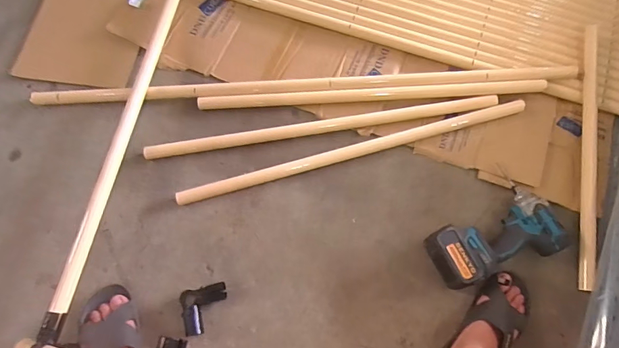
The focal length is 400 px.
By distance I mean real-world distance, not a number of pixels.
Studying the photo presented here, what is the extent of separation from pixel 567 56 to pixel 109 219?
41.27 inches

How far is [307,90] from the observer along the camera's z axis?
892 millimetres

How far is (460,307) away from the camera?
754 millimetres

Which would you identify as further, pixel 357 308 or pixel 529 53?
pixel 529 53

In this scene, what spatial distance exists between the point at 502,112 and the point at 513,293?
381mm

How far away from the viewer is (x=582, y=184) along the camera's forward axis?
0.790m

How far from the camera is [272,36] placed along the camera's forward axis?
969mm

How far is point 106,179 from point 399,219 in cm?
58.7

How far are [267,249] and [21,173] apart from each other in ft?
1.771

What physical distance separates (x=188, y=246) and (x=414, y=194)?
471mm

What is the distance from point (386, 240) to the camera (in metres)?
0.797

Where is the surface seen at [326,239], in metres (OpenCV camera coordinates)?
(0.036, 0.131, 0.800)

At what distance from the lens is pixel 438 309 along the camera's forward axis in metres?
0.759

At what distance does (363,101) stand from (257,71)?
0.261 m

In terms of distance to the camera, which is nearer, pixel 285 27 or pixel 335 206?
pixel 335 206

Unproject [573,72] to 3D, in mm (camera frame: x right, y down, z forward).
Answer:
(581, -223, 839)

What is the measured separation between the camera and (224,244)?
2.663 ft

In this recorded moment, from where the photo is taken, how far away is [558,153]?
0.830 meters

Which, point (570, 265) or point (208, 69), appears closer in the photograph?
point (570, 265)

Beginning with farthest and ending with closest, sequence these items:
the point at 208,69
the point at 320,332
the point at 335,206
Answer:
the point at 208,69
the point at 335,206
the point at 320,332

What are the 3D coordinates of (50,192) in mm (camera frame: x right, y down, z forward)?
(-527, 37, 852)

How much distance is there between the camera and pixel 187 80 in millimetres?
922

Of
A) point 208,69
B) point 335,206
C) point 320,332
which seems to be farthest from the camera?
point 208,69
